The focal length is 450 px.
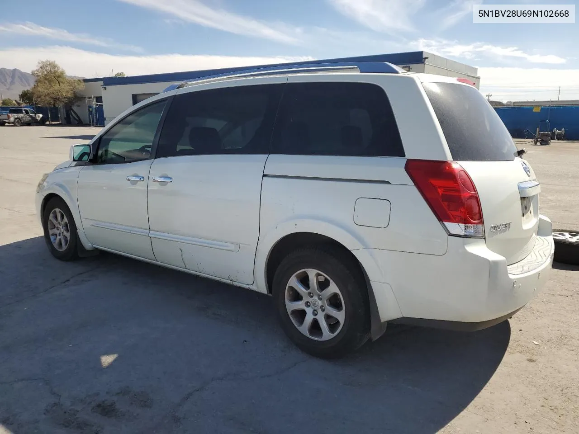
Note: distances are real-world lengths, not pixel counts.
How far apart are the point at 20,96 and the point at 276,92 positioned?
3452 inches

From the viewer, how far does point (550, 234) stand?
3590mm

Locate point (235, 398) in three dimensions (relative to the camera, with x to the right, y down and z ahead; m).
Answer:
(-0.33, 1.11, 2.74)

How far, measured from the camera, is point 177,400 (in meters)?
2.72

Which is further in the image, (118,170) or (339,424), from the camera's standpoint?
(118,170)

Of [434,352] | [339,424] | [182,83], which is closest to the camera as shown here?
[339,424]

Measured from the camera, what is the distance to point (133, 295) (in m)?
4.31

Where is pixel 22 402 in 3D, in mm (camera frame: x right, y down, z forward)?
(-1598, 1113, 2686)

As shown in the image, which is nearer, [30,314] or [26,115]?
[30,314]

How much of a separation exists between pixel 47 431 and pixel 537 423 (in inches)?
108

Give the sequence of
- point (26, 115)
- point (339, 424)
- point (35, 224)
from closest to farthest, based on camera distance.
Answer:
point (339, 424), point (35, 224), point (26, 115)

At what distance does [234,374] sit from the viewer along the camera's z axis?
299 centimetres

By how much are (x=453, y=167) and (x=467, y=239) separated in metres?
0.43

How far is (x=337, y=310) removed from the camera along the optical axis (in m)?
3.09

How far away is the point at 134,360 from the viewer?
3.15 metres

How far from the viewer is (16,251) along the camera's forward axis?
5.65 metres

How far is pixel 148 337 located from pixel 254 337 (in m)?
0.83

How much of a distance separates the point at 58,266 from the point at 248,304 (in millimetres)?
2458

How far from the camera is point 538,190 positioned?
330cm

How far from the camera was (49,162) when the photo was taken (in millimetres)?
15258

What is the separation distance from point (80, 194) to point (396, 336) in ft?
11.7

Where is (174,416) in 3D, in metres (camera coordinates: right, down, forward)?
(-0.66, 1.15, 2.58)

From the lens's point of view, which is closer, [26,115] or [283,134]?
[283,134]
